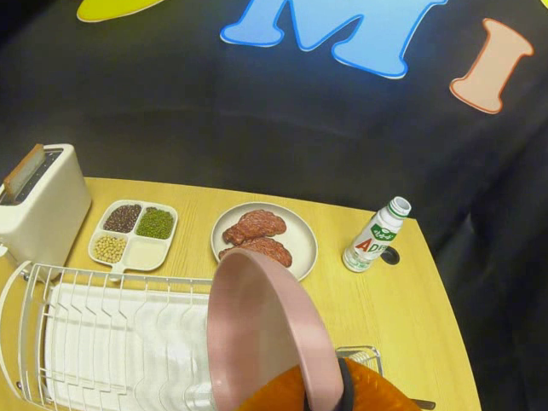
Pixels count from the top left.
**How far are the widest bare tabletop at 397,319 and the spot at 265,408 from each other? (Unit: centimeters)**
48.4

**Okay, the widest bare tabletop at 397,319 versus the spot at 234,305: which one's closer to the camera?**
spot at 234,305

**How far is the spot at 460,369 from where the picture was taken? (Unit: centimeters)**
37.2

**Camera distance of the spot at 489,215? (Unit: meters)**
0.703

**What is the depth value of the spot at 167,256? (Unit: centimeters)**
48.4

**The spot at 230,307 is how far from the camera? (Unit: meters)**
0.240

